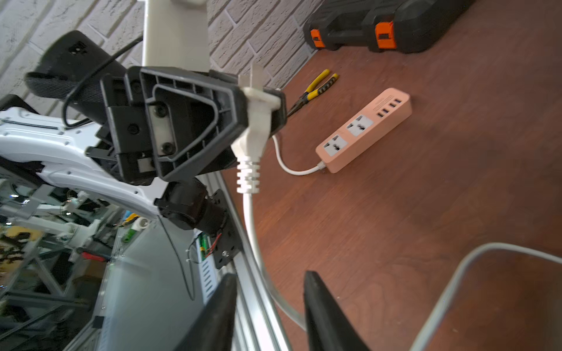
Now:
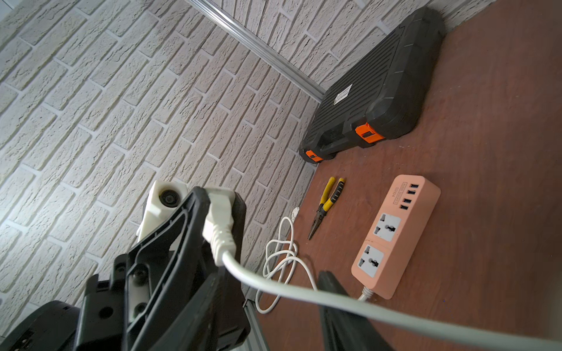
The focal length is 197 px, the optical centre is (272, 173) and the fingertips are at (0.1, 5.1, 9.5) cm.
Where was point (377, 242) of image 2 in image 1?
[346, 134]
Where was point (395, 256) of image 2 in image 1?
[354, 147]
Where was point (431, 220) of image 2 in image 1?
[392, 131]
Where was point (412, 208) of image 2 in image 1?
[386, 118]
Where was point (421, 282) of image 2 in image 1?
[362, 167]
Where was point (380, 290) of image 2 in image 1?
[331, 165]
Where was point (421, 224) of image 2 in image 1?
[384, 131]
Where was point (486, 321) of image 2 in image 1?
[389, 194]
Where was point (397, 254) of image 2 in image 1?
[356, 146]
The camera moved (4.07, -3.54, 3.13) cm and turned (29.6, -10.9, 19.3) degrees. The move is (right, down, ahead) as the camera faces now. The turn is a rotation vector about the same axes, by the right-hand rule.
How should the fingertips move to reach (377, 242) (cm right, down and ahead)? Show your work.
Match in image 1: (346, 134)
Lens distortion: small, but non-square pixels can throw off triangulation
Depth ≈ 27.8 cm
Right of the camera ≈ 14.8 cm
Down from the camera ≈ 9.1 cm
Offset = (right, down, depth) - fingertips = (14.8, 9.1, 27.8) - (0.1, 5.1, 9.5) = (14.7, 4.0, 18.3) cm
If I closed now, would that point be between the fingertips? no
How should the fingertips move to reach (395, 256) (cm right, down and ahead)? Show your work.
Match in image 1: (354, 147)
Lens distortion: small, but non-square pixels can throw off triangulation
Depth ≈ 25.5 cm
Right of the camera ≈ 16.0 cm
Down from the camera ≈ 10.1 cm
Offset = (right, down, depth) - fingertips = (16.0, 10.1, 25.5) - (0.1, 5.1, 9.5) = (15.9, 5.0, 16.0) cm
If I closed now, would that point be between the fingertips? no
